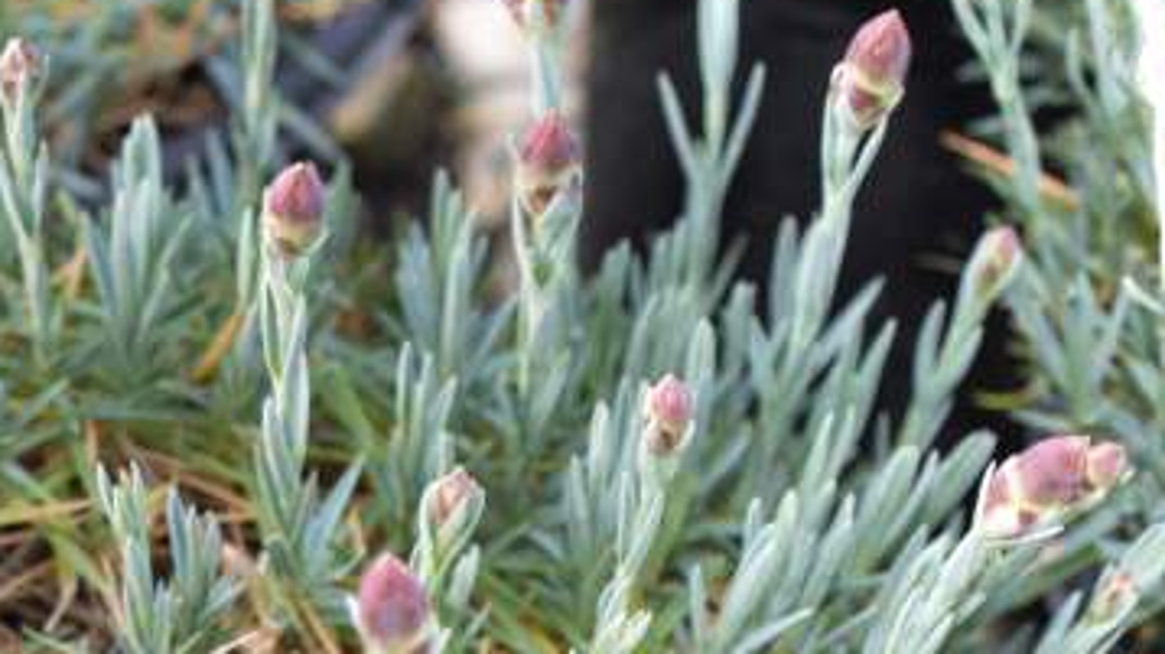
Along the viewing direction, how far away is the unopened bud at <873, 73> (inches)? Roughly 13.2 inches.
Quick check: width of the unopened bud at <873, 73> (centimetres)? 0.6 centimetres or so.
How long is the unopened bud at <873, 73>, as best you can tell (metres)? Somewhere around 0.011 metres.
